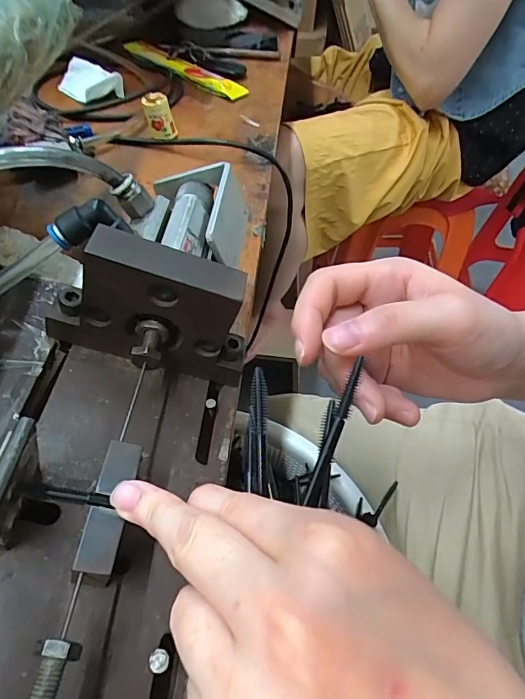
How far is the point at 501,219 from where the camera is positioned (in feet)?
3.73

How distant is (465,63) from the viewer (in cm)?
61.9

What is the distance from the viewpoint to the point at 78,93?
0.51 m

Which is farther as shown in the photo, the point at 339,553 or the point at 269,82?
the point at 269,82

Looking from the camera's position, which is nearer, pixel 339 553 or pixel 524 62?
pixel 339 553

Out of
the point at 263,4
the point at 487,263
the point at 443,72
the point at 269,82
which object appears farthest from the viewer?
the point at 487,263

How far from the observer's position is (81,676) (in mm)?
159

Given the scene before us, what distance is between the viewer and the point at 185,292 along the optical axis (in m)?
0.20

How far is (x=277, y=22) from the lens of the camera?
695 millimetres

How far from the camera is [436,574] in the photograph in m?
0.34

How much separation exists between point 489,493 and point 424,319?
26.0cm

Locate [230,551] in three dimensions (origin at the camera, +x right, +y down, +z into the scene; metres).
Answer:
(-0.008, 0.054, 0.116)

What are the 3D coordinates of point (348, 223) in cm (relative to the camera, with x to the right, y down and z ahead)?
(14.5, -21.3, 74.2)

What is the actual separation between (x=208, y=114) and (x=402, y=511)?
46.8 centimetres

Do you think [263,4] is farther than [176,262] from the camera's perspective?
Yes

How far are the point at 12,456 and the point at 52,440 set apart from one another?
5.7 cm

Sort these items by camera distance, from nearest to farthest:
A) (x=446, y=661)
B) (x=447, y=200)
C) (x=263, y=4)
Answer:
(x=446, y=661) < (x=263, y=4) < (x=447, y=200)

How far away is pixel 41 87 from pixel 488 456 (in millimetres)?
635

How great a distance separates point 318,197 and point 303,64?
1.734 ft

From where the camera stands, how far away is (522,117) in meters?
0.71

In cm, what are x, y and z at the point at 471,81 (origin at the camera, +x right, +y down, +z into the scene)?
(31.4, -40.4, 65.9)

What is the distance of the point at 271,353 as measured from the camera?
97.3 centimetres

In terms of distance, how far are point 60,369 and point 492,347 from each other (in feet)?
0.68
